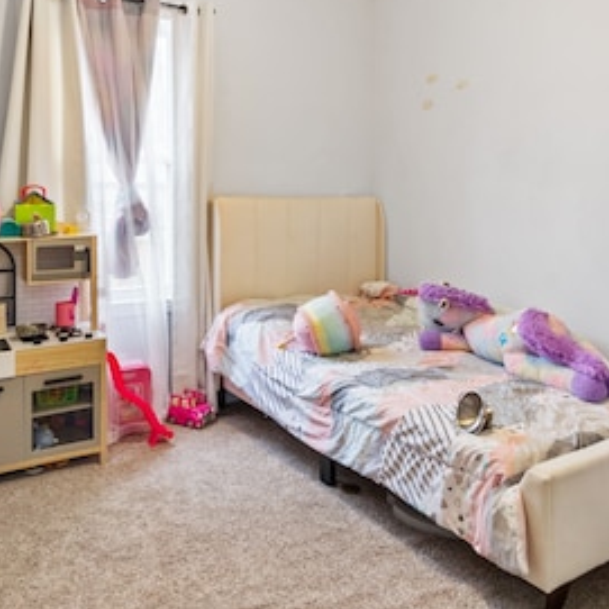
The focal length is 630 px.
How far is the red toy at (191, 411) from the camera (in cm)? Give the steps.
Opposite edges: (166, 415), (215, 415)
Real size ≈ 27.1 cm
Size in pixels = 215 − 166 = 49 px
Depth = focal length × real size ÷ size in pixels = 630 × 27.1 ÷ 49 = 348.4 cm
